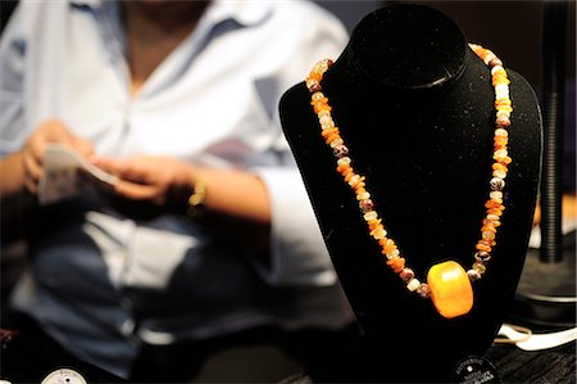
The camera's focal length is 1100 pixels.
Let me know the depth of the amber bead at [450, 289]. Give it in m. Along the camera's viewing axis, the amber bead at [450, 289] is 0.92m out.
Range to the beaded necklace at [444, 272] in m? Seen from the camera, the beaded necklace at [444, 272] lies at a depth of 0.93m.
Does the paper or the spot at pixel [366, 272] sit farther from the camera? Of the paper and the spot at pixel [366, 272], the more distant from the viewpoint is the paper.
Estimate depth: the spot at pixel [180, 85]. Give it in m. The depth at the spot at pixel [180, 85] is 1.35m.
Is it more than 0.9m from the camera to the spot at pixel [573, 103]? Write 1 for yes and 0 for no. 1
Roughly how far is the paper at [68, 175] from the beaded necklace at [444, 272] in the actual scene in m? The segment joining the paper at [68, 175] and the beaded necklace at [444, 272] has a length of 0.54m.
Compute the depth of the spot at pixel [45, 175] in camera coordinates. Give it in m. From where the picture was taken, the spot at pixel [45, 175] is about 1.29m away.
